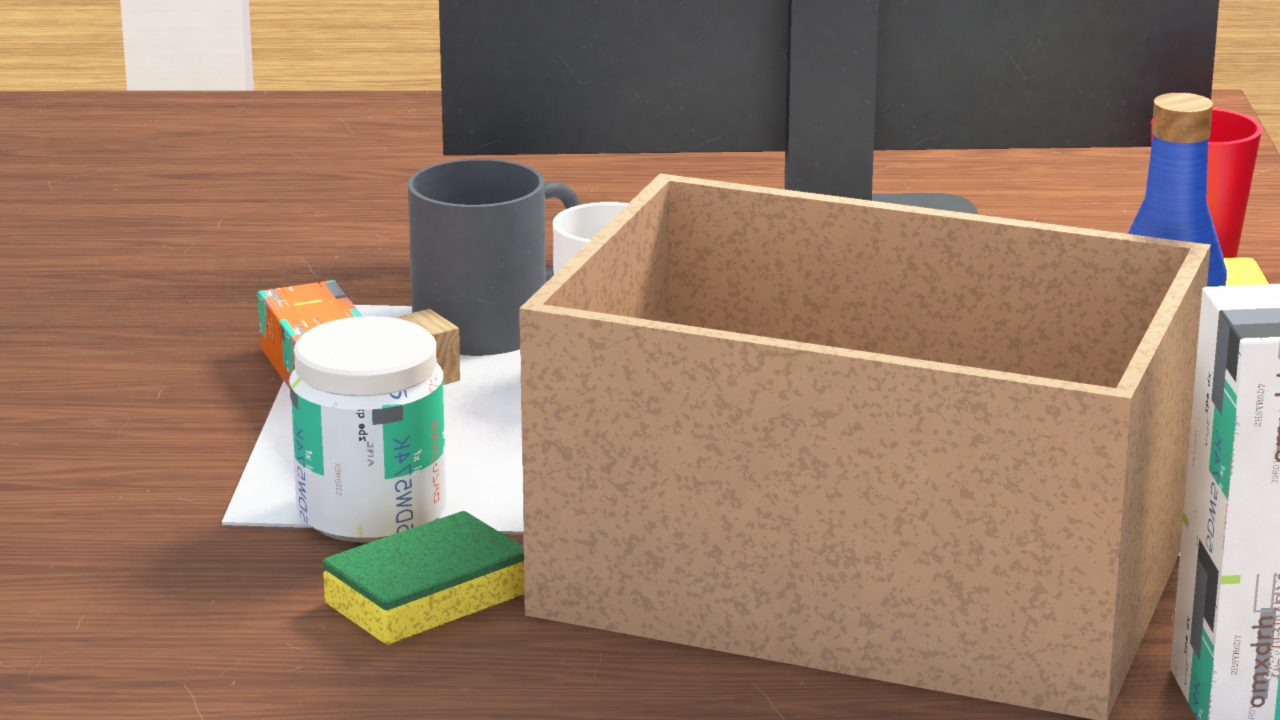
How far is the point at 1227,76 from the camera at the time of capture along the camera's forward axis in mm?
5060

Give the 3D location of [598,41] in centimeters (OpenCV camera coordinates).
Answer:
(-2.7, -20.4, 188.0)

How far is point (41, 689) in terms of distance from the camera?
4.689 ft

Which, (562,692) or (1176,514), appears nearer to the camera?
(562,692)

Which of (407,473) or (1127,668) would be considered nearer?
(1127,668)

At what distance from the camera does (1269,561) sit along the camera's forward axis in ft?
4.432

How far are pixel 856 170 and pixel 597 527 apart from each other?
1.670 feet

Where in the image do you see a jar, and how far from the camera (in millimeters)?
(367,428), 1532 millimeters

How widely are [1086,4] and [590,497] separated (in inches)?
23.93

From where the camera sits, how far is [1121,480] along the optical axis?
134.6 centimetres

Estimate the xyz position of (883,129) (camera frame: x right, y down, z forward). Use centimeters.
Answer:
(15.9, -15.0, 191.1)

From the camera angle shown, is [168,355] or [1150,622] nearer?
[1150,622]

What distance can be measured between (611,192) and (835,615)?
2.229ft

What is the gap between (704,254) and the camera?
159.5 centimetres

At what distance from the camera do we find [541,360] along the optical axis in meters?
1.431

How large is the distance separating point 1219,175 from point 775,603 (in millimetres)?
556

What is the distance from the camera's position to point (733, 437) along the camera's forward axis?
4.625 ft

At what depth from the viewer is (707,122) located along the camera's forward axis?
190.5 centimetres

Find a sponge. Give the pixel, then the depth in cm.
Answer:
(424, 576), 148.0 cm
